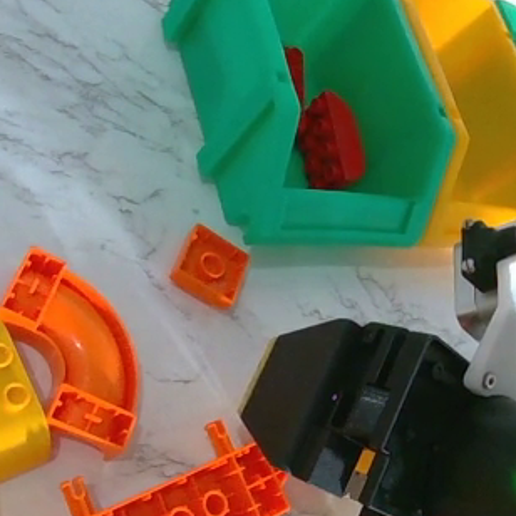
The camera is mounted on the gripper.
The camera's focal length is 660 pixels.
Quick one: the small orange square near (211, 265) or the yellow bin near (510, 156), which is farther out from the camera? yellow bin
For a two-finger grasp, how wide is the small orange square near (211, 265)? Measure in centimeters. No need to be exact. 3
